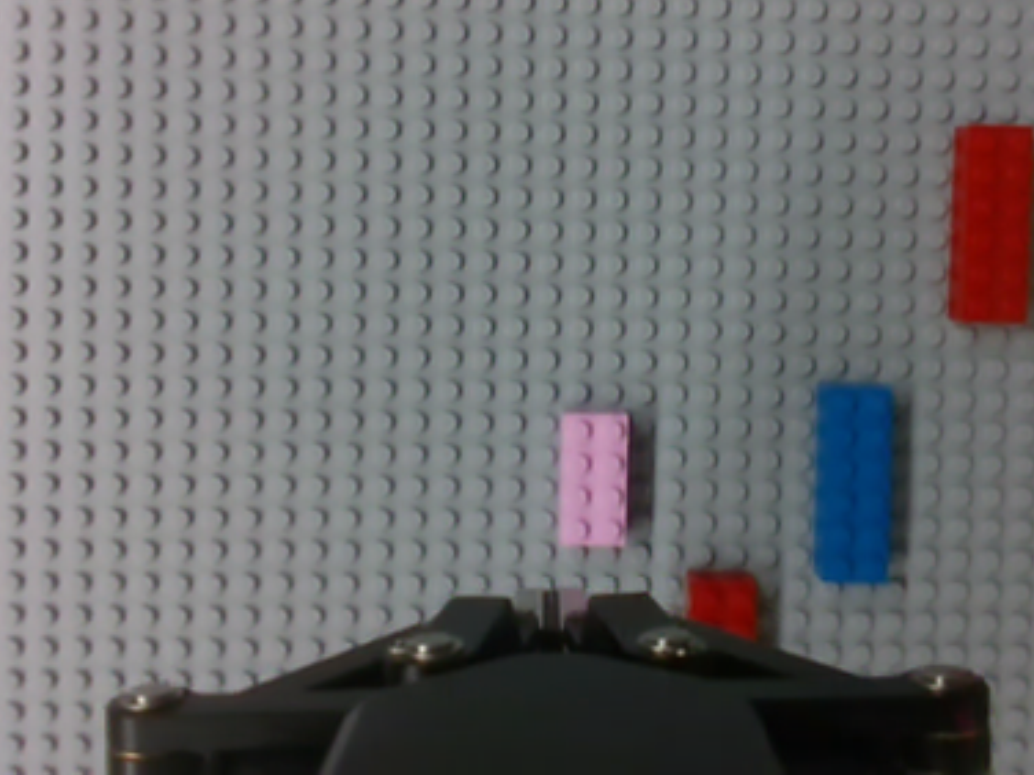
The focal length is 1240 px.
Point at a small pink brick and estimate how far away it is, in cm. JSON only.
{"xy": [595, 432], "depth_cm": 29.4}
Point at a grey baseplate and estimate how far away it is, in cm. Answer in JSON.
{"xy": [257, 166], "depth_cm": 29.5}
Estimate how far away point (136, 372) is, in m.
0.296
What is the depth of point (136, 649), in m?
0.298
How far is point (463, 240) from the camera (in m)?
0.299
